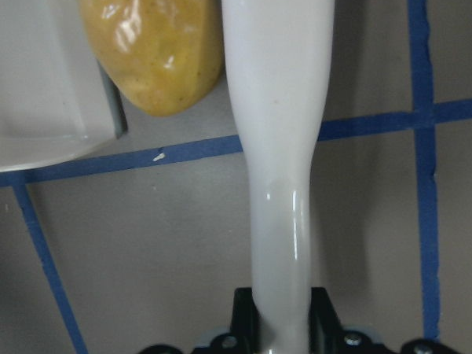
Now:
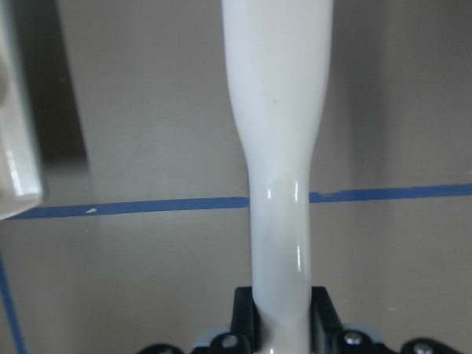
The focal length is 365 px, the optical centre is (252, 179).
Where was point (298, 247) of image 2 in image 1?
moved
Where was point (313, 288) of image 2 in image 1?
on the gripper
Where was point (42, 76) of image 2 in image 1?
out of view
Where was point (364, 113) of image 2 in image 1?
out of view
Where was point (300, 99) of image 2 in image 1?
moved
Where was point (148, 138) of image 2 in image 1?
hidden
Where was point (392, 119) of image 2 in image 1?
out of view
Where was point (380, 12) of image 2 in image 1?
out of view
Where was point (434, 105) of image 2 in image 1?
out of view
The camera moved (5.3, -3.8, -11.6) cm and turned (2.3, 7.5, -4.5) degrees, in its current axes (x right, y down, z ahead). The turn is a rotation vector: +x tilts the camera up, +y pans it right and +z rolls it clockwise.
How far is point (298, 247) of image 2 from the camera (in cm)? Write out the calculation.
In image 1: it moved, so can't triangulate
Depth: about 14.1 cm
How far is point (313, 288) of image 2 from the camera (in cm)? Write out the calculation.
In image 1: it moves with the camera, so can't triangulate
Depth: about 15.8 cm
